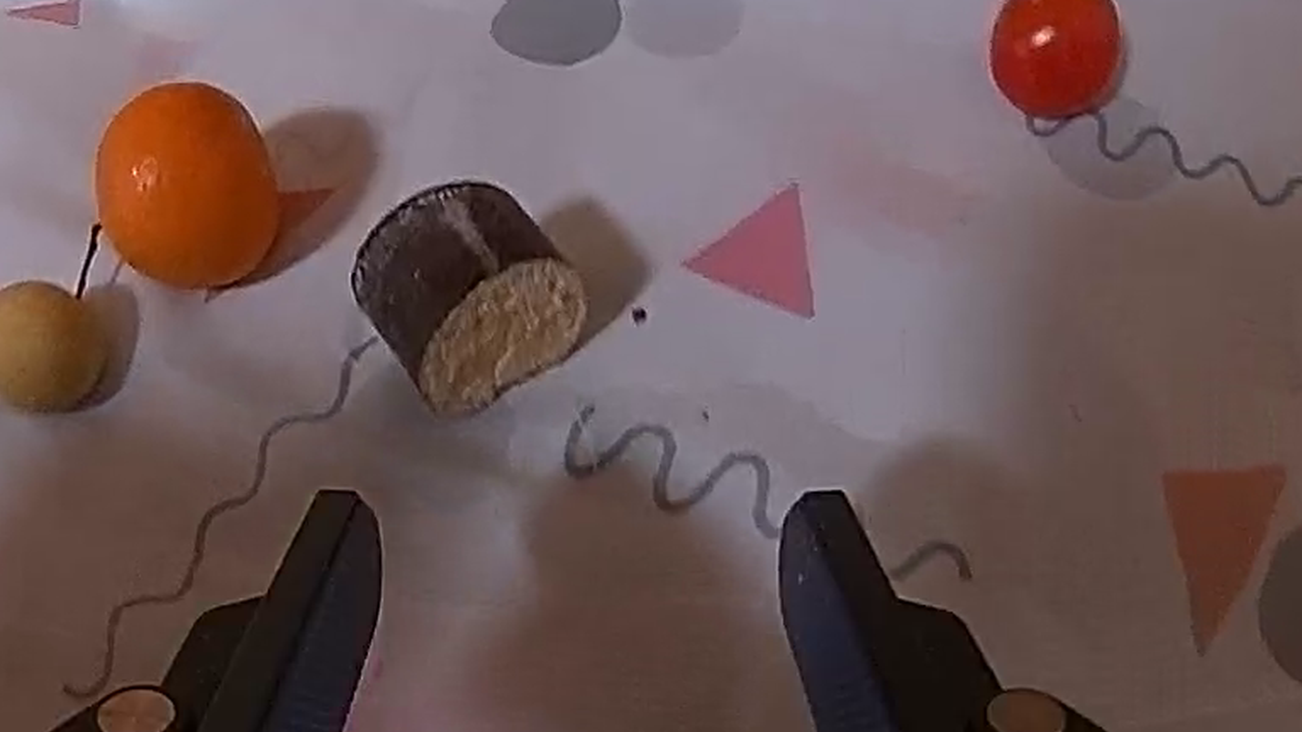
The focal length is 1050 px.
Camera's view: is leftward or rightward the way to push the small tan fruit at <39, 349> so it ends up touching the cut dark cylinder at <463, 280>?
rightward
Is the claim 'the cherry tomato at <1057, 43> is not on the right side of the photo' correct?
no
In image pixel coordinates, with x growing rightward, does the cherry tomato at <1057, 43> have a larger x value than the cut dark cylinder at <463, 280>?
yes
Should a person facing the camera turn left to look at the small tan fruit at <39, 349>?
no
